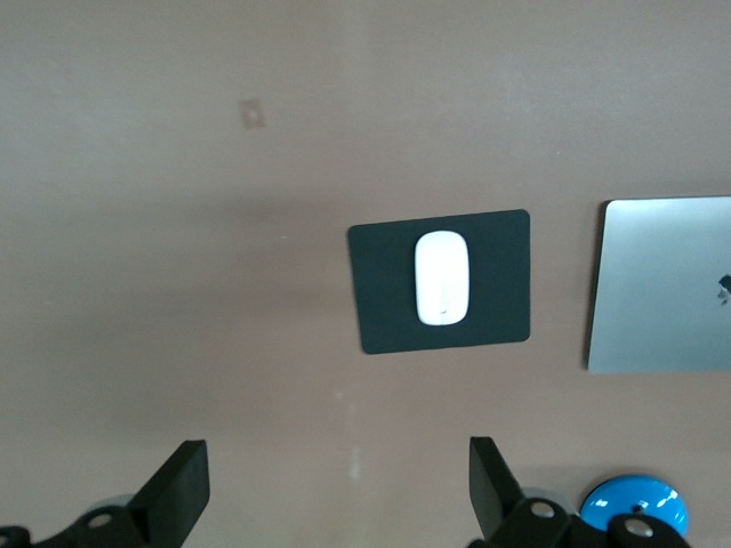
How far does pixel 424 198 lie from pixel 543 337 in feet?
0.742

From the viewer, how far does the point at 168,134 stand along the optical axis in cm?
47.5

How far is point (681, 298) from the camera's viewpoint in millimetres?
514

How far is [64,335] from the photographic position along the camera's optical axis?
1.824 ft

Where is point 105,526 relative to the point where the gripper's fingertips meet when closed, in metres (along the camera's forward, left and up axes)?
(-0.063, 0.050, 0.005)

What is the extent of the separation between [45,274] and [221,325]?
21.9cm

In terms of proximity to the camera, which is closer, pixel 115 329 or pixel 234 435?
pixel 115 329

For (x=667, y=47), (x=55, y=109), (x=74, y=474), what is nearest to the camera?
(x=667, y=47)

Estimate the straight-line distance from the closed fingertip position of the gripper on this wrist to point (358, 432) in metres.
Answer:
0.448

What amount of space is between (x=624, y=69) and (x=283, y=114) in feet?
1.147

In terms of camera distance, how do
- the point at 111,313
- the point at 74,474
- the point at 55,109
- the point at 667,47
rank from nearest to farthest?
1. the point at 667,47
2. the point at 55,109
3. the point at 111,313
4. the point at 74,474

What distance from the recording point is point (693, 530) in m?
0.625

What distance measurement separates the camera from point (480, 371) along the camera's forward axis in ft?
1.823

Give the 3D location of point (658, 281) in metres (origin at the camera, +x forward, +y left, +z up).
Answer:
(0.508, -0.335, -0.003)

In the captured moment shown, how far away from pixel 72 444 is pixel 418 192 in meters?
0.583

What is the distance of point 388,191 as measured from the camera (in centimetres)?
48.8

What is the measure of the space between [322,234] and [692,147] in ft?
1.334

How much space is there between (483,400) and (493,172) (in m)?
0.286

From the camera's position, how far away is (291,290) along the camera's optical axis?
52.8 cm

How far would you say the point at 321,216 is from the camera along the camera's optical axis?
49.9 centimetres

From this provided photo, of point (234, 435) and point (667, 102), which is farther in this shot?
point (234, 435)

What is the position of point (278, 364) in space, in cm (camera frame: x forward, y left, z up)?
(56.0, 11.5, -10.9)

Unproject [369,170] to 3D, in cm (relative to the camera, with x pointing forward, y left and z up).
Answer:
(48.2, 0.0, 11.8)

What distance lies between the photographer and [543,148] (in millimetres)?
469

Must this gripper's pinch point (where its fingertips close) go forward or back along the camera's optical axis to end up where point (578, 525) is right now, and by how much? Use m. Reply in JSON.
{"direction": "back", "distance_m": 0.061}

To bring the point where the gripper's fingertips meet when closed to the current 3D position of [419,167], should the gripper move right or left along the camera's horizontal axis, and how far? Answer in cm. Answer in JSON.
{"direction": "right", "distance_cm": 6.5}
